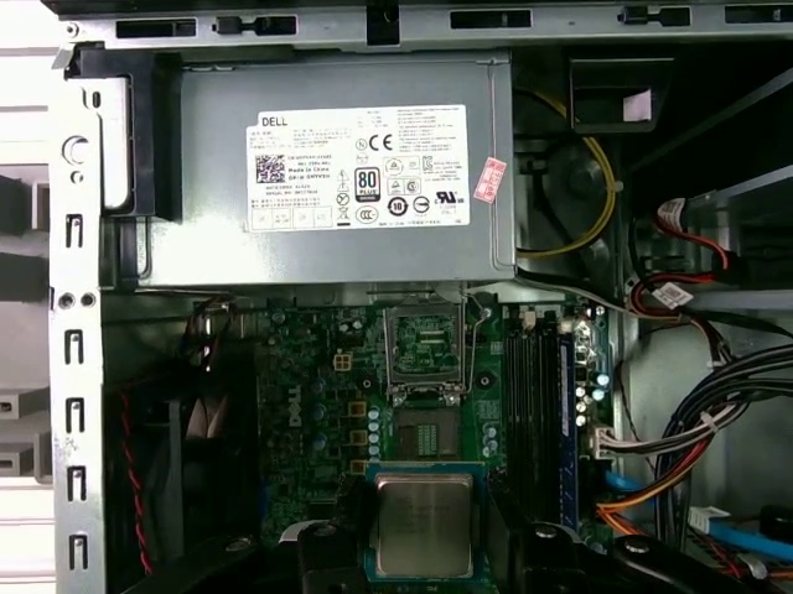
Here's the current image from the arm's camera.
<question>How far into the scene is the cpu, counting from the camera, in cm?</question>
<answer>14.7</answer>
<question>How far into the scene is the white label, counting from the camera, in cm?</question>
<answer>17.2</answer>
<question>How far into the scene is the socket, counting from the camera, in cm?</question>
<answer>31.1</answer>
